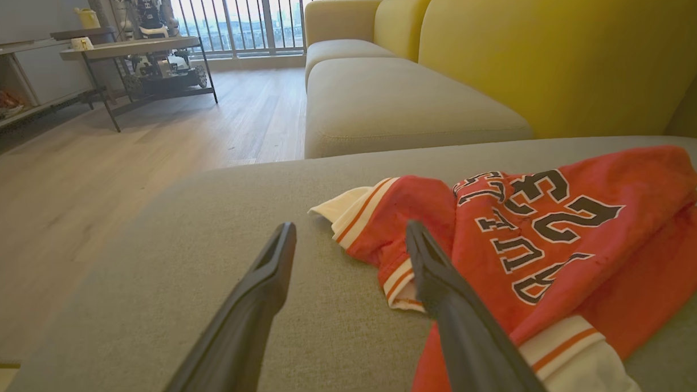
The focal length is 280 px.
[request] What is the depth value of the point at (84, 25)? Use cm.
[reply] Maybe 183cm.
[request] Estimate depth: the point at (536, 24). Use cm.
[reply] 63cm, roughly.
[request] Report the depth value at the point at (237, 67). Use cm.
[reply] About 289cm from the camera.
